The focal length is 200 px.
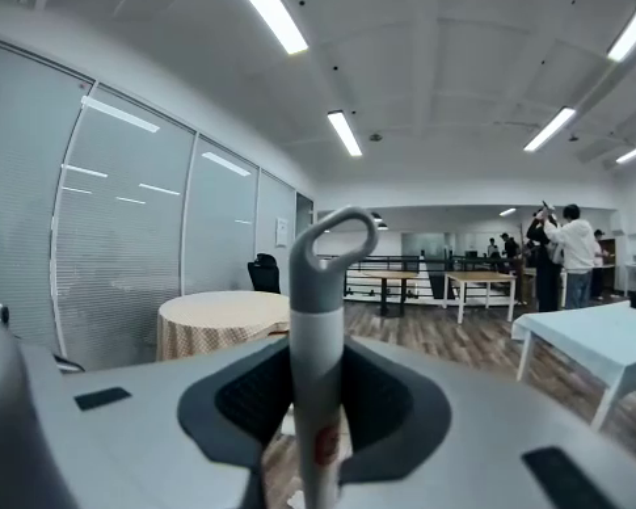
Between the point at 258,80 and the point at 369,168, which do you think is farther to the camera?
the point at 369,168

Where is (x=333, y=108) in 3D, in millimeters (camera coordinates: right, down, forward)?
(263, -2464, 2831)

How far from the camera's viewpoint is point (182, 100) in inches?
56.49

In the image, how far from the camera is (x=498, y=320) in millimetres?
2539

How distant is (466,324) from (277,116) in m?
4.658

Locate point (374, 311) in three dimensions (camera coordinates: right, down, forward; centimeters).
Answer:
(107.2, 110.2, 367.2)

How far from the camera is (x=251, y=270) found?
2.334 metres

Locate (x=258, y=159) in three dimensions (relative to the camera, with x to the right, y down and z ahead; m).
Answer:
(-0.876, -1.389, 2.653)

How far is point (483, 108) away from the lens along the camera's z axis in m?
2.310

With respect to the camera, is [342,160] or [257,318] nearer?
[257,318]

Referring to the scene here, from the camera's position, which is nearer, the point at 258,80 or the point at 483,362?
the point at 483,362

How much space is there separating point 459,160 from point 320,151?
3.125 m

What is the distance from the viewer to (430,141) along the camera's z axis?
11.899 ft

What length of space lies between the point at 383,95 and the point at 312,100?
119.7 centimetres

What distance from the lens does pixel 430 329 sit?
262.5 centimetres

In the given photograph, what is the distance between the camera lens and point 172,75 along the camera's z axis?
1246 mm

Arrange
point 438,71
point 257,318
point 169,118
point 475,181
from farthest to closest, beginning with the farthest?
point 475,181 > point 438,71 > point 169,118 > point 257,318

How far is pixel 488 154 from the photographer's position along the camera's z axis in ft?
10.436

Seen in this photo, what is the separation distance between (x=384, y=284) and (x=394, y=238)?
316.3cm

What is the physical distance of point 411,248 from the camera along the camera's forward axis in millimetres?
6009

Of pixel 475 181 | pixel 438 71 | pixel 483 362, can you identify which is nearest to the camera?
pixel 483 362

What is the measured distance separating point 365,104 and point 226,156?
2556 millimetres

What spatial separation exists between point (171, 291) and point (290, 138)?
322.0cm
